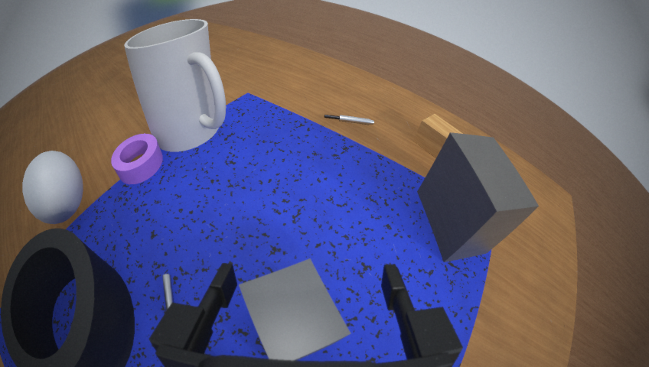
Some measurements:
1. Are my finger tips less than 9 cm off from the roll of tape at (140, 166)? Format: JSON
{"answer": false}
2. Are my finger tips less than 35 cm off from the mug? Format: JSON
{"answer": true}
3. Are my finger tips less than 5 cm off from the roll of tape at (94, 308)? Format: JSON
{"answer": false}
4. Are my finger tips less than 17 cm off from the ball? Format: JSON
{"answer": false}
